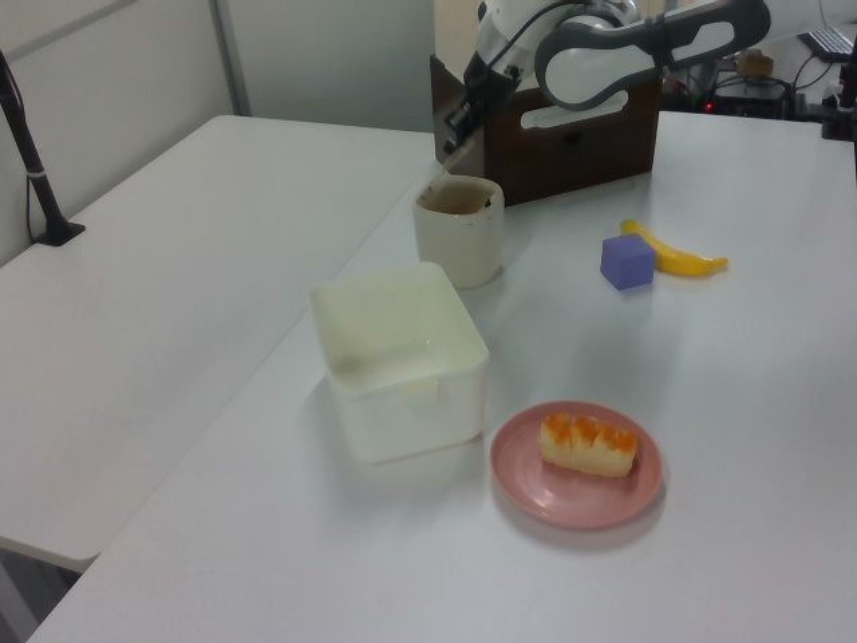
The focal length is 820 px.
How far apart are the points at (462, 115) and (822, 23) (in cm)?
45.7
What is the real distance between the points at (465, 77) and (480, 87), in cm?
3.3
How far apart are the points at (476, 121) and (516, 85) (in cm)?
8.5
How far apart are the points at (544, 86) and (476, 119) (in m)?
0.201
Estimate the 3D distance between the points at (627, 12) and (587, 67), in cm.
12.1
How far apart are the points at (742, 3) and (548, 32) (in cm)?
25.0
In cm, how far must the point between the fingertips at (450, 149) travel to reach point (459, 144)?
2.8
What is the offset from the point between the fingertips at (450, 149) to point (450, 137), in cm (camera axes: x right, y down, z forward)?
-0.1, -1.2, -3.0
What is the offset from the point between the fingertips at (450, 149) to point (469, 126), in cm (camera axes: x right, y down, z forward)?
2.5, -1.9, -6.4
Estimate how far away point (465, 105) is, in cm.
113.4
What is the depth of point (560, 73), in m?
0.942
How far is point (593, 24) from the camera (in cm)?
94.3
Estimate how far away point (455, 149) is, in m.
1.226
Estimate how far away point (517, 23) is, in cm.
101.8
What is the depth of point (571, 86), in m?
0.947
